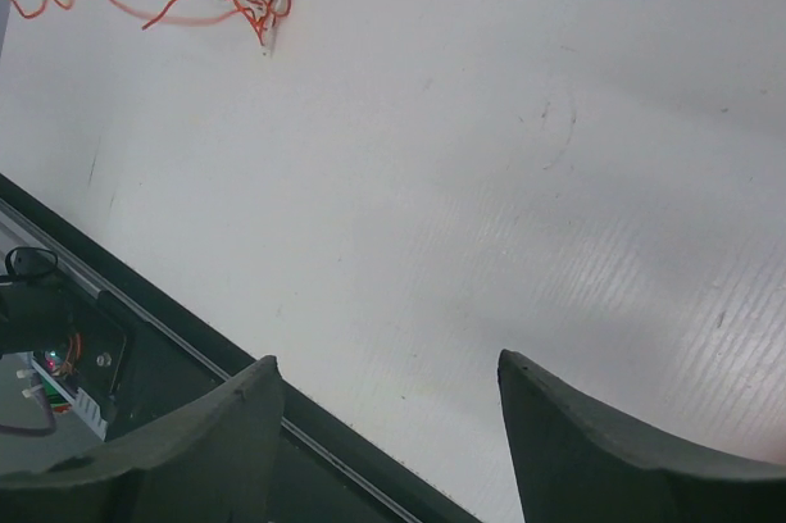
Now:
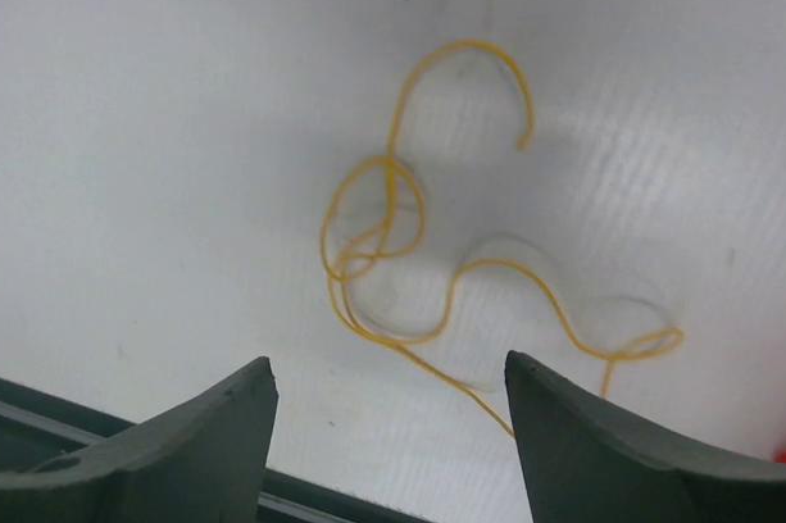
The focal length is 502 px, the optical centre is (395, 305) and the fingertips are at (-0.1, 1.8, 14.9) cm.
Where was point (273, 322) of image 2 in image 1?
[384, 312]
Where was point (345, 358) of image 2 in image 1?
[427, 347]
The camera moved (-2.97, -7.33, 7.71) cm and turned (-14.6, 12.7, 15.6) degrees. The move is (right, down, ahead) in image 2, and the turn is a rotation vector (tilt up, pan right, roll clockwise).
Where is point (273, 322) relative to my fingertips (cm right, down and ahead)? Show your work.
In image 1: (384, 312)
Lens distortion: small
Corrected for the turn = (384, 312) rotated by (14.6, -12.7, -15.6) degrees = (253, 200)
Shift in y = 200 - 322 = -122 px
Pixels from centre = 200 - 305 = -105 px
Depth = (focal length · move down - pixels from centre · move ahead) / shift = (502 · (-7.33) - (-105) · 7.71) / (-122) = (-3679.66 - (-809.55)) / (-122) = -2870.11 / (-122) = 23.5 cm
Right of the camera = (x - centre x) · depth / focal length = (273 - 395) · 23.5 / 502 = -5.7 cm
Down from the camera = (y - centre y) · depth / focal length = (322 - 305) · 23.5 / 502 = 0.8 cm
From the fingertips = (right, down, depth) - fingertips = (-5.7, 0.8, 23.5) - (-0.1, 1.8, 14.9) = (-5.6, -1.0, 8.6) cm
Between the fingers? no
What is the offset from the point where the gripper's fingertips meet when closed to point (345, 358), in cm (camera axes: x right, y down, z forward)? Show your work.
In image 1: (427, 347)
Lens distortion: small
Corrected for the turn = (427, 347) rotated by (14.6, -12.7, -15.6) degrees = (308, 224)
Shift in y = 224 - 358 = -134 px
Pixels from centre = 224 - 305 = -81 px
Depth = (focal length · move down - pixels from centre · move ahead) / shift = (502 · (-7.33) - (-81) · 7.71) / (-134) = (-3679.66 - (-624.51)) / (-134) = -3055.15 / (-134) = 22.8 cm
Right of the camera = (x - centre x) · depth / focal length = (345 - 395) · 22.8 / 502 = -2.3 cm
Down from the camera = (y - centre y) · depth / focal length = (358 - 305) · 22.8 / 502 = 2.4 cm
From the fingertips = (right, down, depth) - fingertips = (-2.3, 2.4, 22.8) - (-0.1, 1.8, 14.9) = (-2.2, 0.6, 7.9) cm
Between the fingers? no
